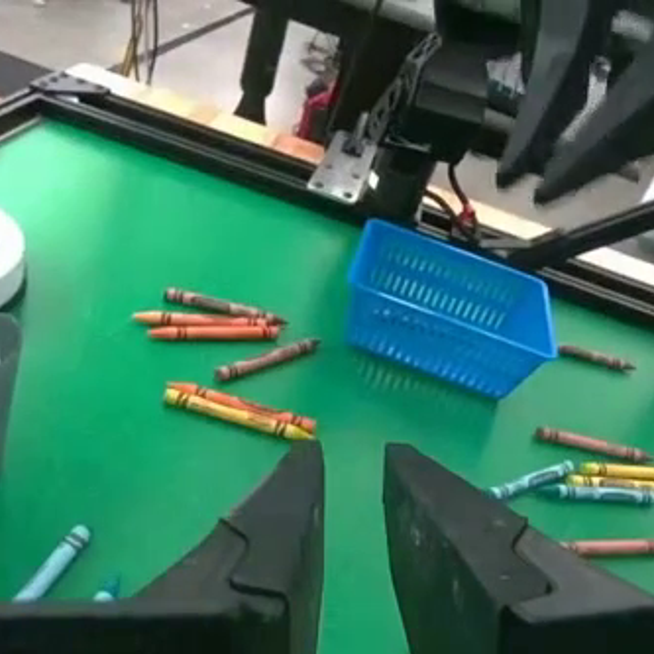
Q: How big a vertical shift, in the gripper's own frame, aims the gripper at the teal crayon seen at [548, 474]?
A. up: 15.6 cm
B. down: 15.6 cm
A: B.
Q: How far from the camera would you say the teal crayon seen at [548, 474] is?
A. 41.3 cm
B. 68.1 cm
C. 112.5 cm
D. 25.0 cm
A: A.
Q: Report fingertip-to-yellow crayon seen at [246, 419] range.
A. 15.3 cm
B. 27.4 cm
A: B.
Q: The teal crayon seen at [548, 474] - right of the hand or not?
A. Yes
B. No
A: A.
